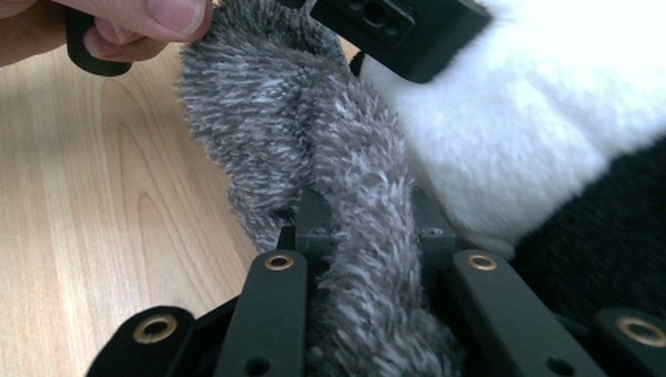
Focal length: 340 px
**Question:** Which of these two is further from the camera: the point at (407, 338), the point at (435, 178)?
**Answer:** point at (435, 178)

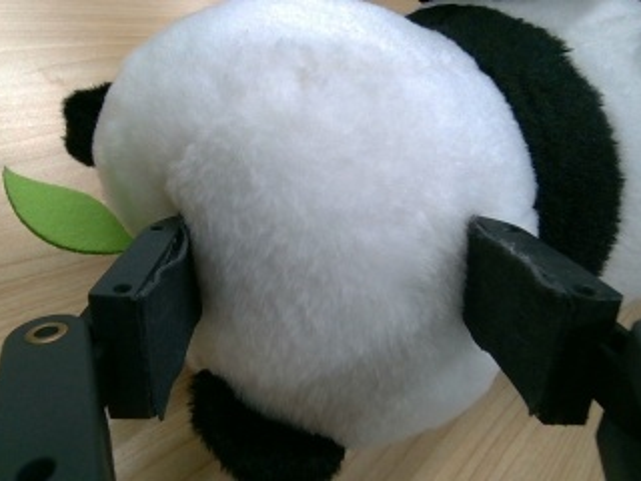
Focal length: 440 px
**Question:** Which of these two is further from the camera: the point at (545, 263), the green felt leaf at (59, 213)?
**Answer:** green felt leaf at (59, 213)

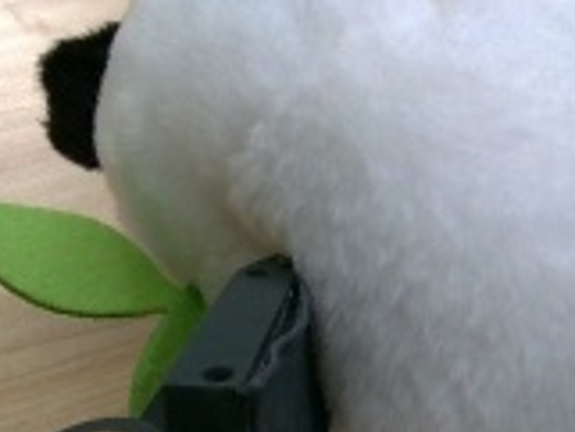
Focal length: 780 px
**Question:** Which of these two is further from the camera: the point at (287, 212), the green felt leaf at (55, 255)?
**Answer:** green felt leaf at (55, 255)

